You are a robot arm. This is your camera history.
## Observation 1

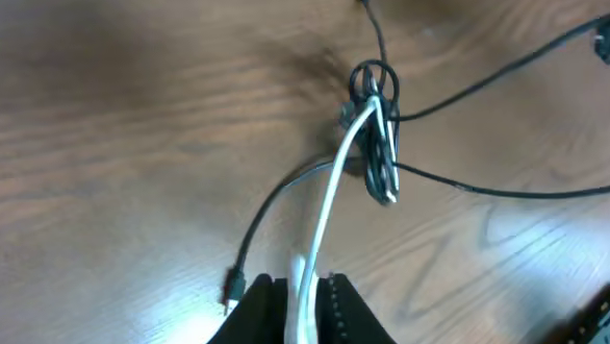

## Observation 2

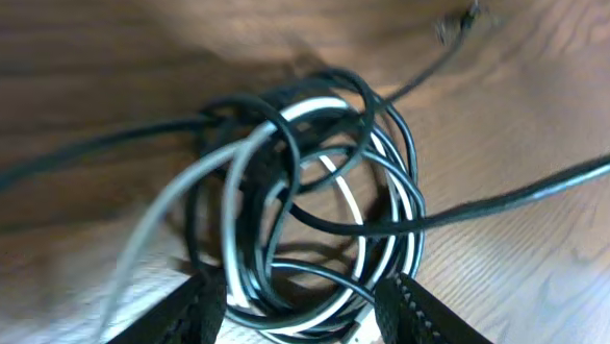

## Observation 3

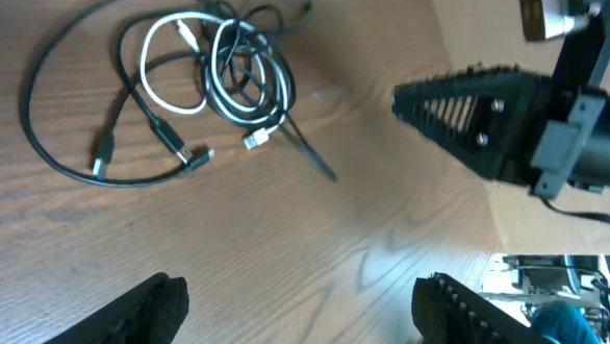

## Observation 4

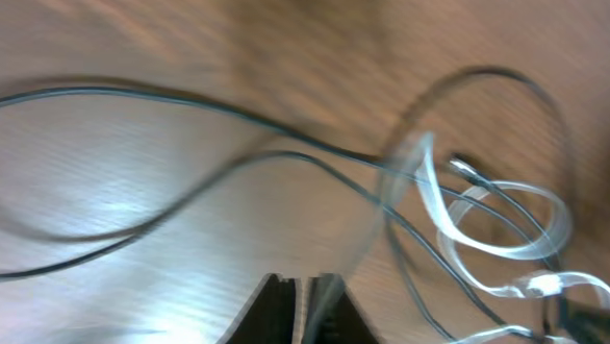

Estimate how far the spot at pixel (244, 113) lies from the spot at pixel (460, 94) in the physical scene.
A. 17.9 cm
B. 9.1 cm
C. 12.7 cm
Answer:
A. 17.9 cm
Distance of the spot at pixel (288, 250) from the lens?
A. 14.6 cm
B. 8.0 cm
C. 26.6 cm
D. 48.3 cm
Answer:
C. 26.6 cm
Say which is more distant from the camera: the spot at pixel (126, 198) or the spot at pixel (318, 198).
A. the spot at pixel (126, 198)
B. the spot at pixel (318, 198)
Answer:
B. the spot at pixel (318, 198)
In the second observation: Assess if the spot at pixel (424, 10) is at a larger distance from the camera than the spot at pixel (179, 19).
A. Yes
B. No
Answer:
A. Yes
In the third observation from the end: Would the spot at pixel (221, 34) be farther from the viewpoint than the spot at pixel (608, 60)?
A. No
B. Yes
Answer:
A. No
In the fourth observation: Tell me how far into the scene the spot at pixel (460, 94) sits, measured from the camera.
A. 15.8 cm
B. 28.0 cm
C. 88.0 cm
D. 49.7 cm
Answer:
B. 28.0 cm
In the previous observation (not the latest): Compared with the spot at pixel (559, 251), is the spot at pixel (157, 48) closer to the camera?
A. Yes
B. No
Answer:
A. Yes
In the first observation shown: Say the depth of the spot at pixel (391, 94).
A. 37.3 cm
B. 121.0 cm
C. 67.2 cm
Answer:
A. 37.3 cm
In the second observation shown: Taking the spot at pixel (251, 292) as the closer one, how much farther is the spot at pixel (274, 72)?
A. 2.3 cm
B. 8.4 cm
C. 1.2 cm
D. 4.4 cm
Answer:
A. 2.3 cm
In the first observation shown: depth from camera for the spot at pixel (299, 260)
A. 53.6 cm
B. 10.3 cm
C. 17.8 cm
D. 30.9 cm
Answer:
D. 30.9 cm
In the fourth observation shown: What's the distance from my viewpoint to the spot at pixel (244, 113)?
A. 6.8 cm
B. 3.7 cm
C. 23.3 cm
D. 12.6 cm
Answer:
C. 23.3 cm
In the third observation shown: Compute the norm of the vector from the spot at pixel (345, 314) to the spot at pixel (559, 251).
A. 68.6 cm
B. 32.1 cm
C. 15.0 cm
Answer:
A. 68.6 cm
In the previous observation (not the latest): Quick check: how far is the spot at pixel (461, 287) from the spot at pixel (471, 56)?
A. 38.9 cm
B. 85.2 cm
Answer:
B. 85.2 cm
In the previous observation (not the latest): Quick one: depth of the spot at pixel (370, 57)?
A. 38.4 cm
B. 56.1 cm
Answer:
B. 56.1 cm
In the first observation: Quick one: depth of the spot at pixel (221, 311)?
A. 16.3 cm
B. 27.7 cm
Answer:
B. 27.7 cm
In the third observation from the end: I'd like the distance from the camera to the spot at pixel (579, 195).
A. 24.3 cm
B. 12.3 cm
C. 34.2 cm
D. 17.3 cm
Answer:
C. 34.2 cm
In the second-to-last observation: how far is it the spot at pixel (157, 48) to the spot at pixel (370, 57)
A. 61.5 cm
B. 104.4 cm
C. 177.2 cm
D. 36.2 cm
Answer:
D. 36.2 cm
